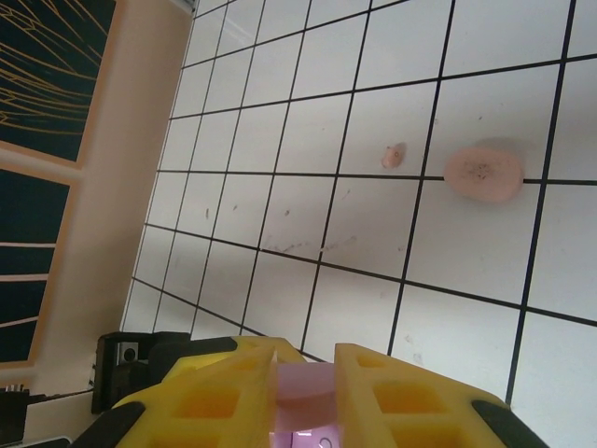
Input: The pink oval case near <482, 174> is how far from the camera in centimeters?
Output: 29.1 cm.
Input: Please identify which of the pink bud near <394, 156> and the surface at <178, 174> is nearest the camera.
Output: The pink bud near <394, 156>.
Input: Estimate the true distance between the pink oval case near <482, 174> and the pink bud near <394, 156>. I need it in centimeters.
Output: 9.4 cm.
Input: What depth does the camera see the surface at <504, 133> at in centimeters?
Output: 31.2 cm.
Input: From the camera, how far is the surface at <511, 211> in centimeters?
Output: 29.8 cm.
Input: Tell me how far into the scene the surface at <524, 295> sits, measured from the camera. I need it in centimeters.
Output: 28.1 cm.
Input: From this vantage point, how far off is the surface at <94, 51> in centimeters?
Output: 65.5 cm.
